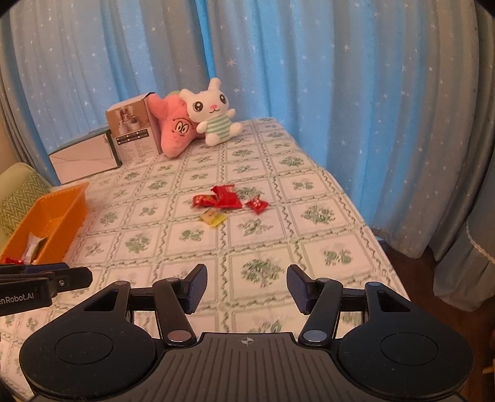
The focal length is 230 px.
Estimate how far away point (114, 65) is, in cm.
73.9
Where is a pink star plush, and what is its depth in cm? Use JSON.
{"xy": [173, 127], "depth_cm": 60.3}
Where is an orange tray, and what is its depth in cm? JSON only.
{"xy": [53, 213], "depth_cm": 46.3}
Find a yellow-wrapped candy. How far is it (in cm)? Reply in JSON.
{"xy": [213, 217], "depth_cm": 37.4}
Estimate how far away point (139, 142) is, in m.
0.616
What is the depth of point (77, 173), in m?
0.618
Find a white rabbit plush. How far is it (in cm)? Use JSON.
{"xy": [213, 114], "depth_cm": 57.5}
